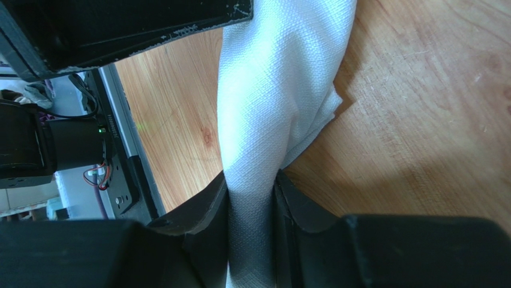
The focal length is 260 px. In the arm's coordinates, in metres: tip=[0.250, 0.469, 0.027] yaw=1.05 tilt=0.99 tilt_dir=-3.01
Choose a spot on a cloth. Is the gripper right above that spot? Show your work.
Cloth: pixel (282, 48)
Where the gripper would land: (266, 168)
Error right in the image ≈ 0.032 m
Error up in the image ≈ 0.062 m
Image right, in the arm's axes = (cos(yaw), sin(yaw)) = (cos(1.05), sin(1.05)) = (0.498, 0.867)
Image up, in the arm's axes = (-sin(yaw), cos(yaw)) = (-0.867, 0.498)
Move = error right × image right + error up × image up = 0.032 × (0.498, 0.867) + 0.062 × (-0.867, 0.498) = (-0.038, 0.059) m
Target = tip + move = (0.250, 0.469) + (-0.038, 0.059) = (0.212, 0.528) m
Distance to move = √((-0.038)² + 0.059²) = 0.070 m
Lined up (within 0.02 m)? 0.070 ≥ 0.02, so no
